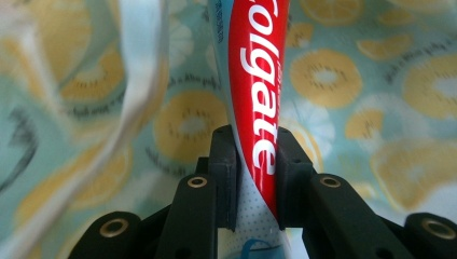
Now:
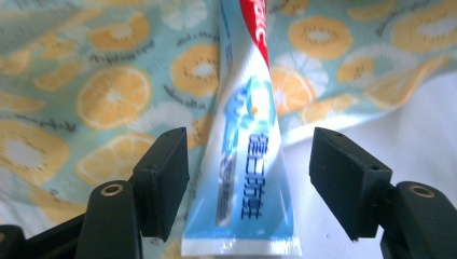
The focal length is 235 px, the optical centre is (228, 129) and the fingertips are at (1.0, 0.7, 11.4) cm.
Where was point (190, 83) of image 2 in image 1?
[176, 144]
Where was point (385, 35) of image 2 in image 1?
[396, 83]
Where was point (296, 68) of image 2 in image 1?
[300, 121]
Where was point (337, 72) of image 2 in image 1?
[346, 126]
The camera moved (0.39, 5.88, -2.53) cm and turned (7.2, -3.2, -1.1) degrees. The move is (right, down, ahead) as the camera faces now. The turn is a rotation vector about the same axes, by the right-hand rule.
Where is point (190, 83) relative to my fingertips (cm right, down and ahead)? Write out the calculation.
Match in image 1: (176, 144)
Lens distortion: small
Corrected for the turn = (176, 144) rotated by (-7.2, 3.2, 1.1) degrees = (188, 173)
Parallax in y = 173 − 83 = 90 px
Pixels from centre = 173 − 129 = 44 px
Depth = (focal length × move down − pixels from centre × move ahead) / parallax = (235 × 5.88 − 44 × (-2.53)) / 90 = (1381.8 − (-111.32)) / 90 = 1493.12 / 90 = 16.6 cm
Right of the camera = (x − centre x) × depth / focal length = (190 − 228) × 16.6 / 235 = -2.7 cm
Down from the camera = (y − centre y) × depth / focal length = (83 − 129) × 16.6 / 235 = -3.2 cm
From the fingertips = (right, down, depth) − fingertips = (-2.7, -3.2, 16.6) − (1.0, 0.7, 11.4) = (-3.7, -3.9, 5.2) cm
Between the fingers? no
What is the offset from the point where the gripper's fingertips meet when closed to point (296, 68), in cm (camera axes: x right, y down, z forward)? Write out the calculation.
Match in image 1: (300, 121)
Lens distortion: small
Corrected for the turn = (300, 121) rotated by (-7.2, 3.2, 1.1) degrees = (315, 152)
Parallax in y = 152 − 68 = 84 px
Pixels from centre = 152 − 129 = 23 px
Depth = (focal length × move down − pixels from centre × move ahead) / parallax = (235 × 5.88 − 23 × (-2.53)) / 84 = (1381.8 − (-58.19)) / 84 = 1439.99 / 84 = 17.1 cm
Right of the camera = (x − centre x) × depth / focal length = (296 − 228) × 17.1 / 235 = 4.9 cm
Down from the camera = (y − centre y) × depth / focal length = (68 − 129) × 17.1 / 235 = -4.4 cm
From the fingertips = (right, down, depth) − fingertips = (4.9, -4.4, 17.1) − (1.0, 0.7, 11.4) = (3.9, -5.1, 5.7) cm
Between the fingers? no
